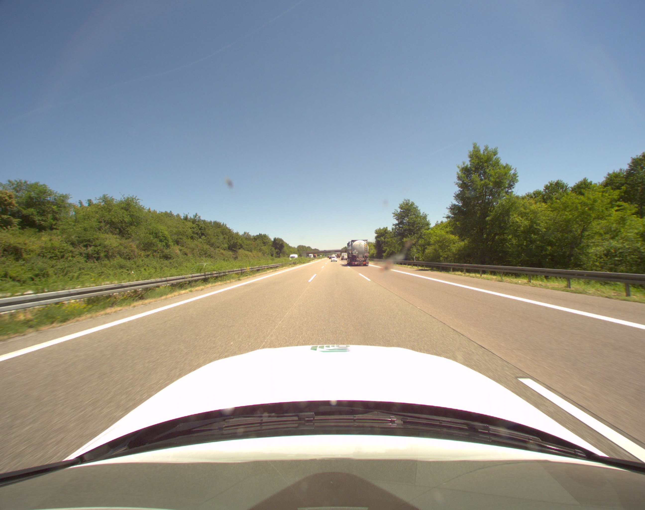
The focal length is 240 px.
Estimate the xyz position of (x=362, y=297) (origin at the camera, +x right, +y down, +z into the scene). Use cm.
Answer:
(127, 158, 874)

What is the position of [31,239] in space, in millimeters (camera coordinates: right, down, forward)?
(-31539, -1510, 25755)

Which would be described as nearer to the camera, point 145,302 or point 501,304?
point 501,304

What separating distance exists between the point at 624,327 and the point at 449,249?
84.3ft

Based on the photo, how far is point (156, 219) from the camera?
49.5 m

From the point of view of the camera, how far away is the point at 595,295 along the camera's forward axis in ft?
27.0

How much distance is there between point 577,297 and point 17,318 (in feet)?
51.6

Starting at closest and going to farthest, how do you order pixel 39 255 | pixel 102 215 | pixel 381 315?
pixel 381 315
pixel 39 255
pixel 102 215

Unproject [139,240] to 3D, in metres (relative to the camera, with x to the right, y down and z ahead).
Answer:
(-30.83, -2.05, 39.62)

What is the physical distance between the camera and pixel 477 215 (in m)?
21.9

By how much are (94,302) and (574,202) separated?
23186 mm

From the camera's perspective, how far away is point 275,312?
6661mm

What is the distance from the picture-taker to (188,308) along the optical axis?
7440 mm

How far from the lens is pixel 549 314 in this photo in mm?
5931

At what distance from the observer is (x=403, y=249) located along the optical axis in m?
45.4

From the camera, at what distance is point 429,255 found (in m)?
32.9

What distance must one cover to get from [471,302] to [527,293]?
126 inches

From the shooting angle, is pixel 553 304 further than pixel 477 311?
Yes

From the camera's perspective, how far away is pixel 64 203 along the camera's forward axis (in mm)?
39912

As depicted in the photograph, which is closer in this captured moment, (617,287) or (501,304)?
(501,304)

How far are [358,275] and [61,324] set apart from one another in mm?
15642

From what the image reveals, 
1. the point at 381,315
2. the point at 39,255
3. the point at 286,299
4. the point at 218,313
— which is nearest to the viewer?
the point at 381,315

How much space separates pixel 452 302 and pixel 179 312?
813cm
